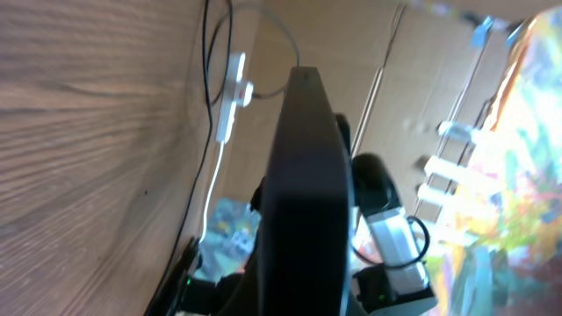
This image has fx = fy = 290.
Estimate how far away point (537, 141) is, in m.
1.050
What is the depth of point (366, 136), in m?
1.040
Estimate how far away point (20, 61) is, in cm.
13.3
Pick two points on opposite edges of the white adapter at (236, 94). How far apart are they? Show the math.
Real size ≈ 20.6 cm
Opposite edges: (229, 138), (244, 53)
Size in pixels = √((244 − 229)² + (138 − 53)²) = 86 px
